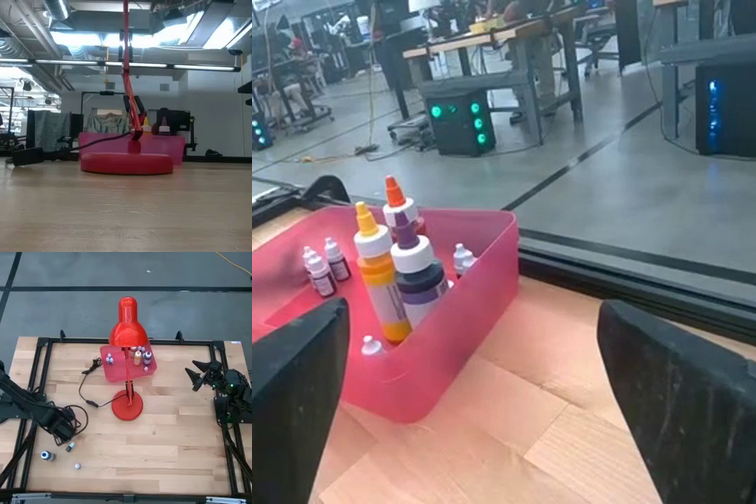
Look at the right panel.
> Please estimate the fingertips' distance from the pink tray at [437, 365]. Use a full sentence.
The distance from the fingertips to the pink tray at [437, 365] is 21 centimetres.
